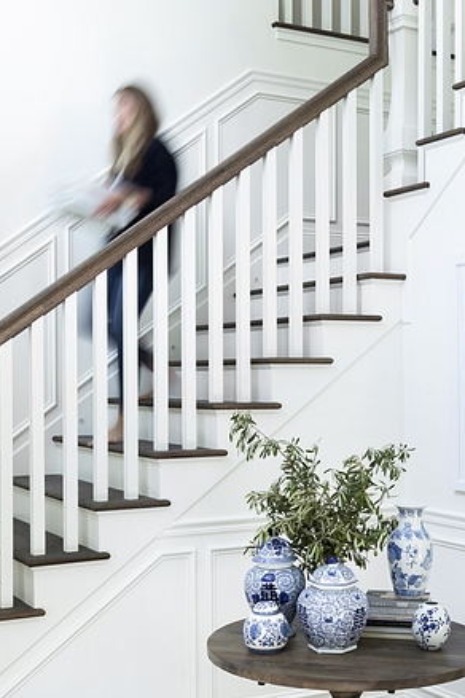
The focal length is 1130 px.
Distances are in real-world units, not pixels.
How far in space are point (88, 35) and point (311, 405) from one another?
2107 millimetres

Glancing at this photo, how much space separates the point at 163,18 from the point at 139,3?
136 millimetres

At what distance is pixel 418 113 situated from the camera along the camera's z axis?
4.62 m

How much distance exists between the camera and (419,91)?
4550mm

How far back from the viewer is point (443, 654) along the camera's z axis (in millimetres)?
3117

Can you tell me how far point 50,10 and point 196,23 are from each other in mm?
756

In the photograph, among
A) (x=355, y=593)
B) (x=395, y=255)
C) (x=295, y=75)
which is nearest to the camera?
(x=355, y=593)

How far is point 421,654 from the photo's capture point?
313 cm

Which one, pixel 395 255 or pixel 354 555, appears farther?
pixel 395 255

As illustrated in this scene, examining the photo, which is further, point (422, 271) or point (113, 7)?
point (113, 7)

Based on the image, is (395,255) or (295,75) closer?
(395,255)

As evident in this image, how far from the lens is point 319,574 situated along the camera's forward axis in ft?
10.2

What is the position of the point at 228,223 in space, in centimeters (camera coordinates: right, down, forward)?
(-2, -62, 558)

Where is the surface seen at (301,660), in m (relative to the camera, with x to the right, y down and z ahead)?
(0.18, 0.81, 3.04)

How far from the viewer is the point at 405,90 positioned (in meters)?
4.63

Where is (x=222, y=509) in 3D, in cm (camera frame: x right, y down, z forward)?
(-3, 57, 418)

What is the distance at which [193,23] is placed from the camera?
5488 millimetres

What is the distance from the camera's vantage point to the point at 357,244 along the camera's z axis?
4.79 m

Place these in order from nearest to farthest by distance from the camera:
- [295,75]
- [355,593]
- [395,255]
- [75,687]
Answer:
1. [355,593]
2. [75,687]
3. [395,255]
4. [295,75]

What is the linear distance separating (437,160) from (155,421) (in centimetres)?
149

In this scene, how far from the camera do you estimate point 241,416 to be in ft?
12.6

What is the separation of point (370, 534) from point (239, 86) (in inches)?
120

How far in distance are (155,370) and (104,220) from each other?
1210mm
